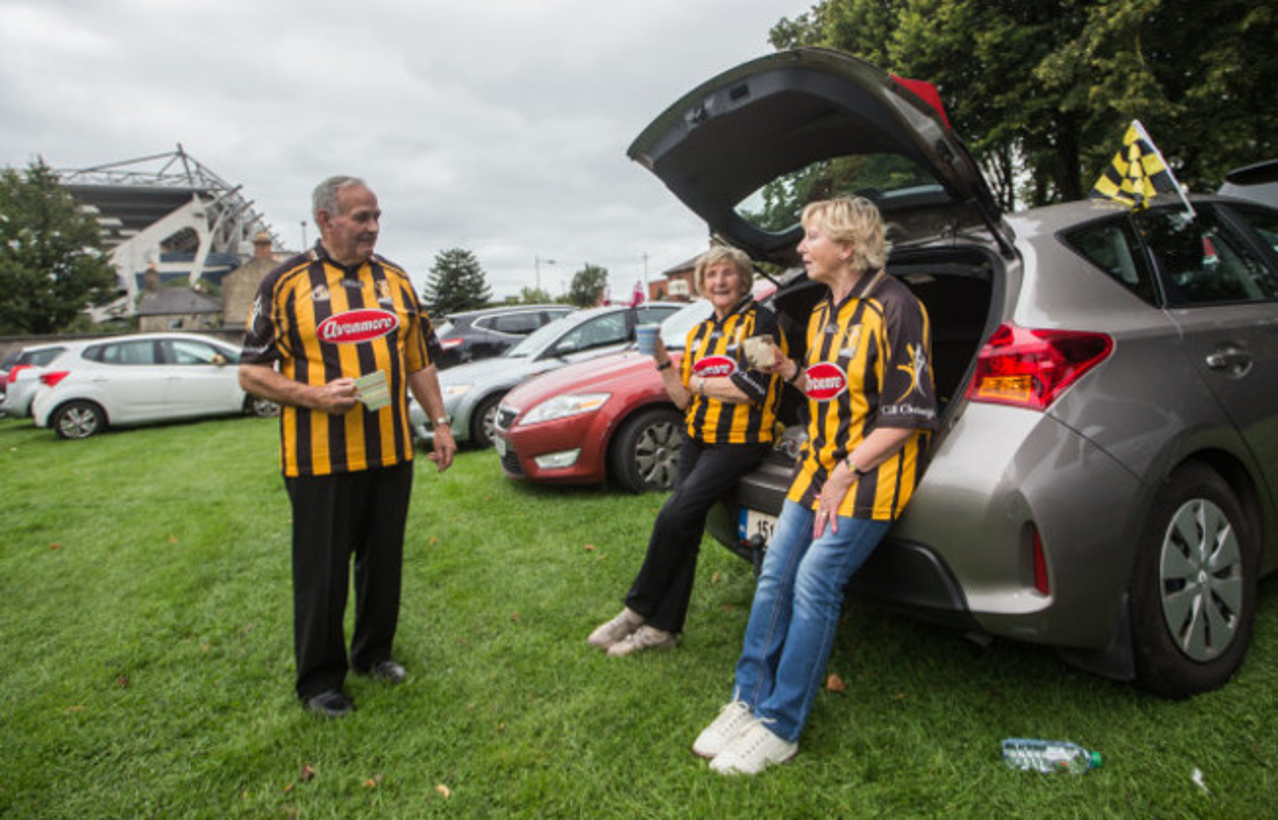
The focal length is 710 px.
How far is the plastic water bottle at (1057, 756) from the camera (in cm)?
198.5
